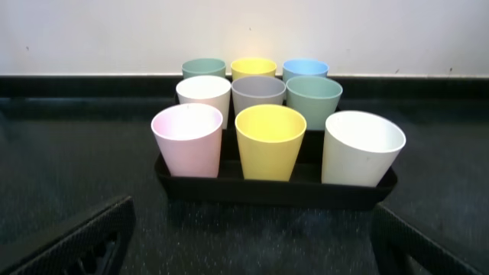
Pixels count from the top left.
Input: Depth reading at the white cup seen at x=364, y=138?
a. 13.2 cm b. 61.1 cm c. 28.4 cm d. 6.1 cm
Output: c.
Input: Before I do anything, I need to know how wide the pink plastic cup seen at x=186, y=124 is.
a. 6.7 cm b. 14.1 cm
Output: a.
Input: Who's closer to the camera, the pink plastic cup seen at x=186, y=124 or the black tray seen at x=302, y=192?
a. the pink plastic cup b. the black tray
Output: b.
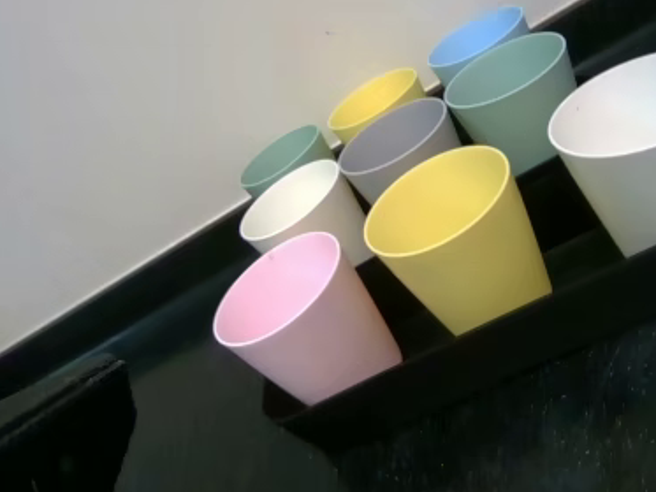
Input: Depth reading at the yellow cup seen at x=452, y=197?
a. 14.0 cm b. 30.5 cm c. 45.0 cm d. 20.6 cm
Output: b.
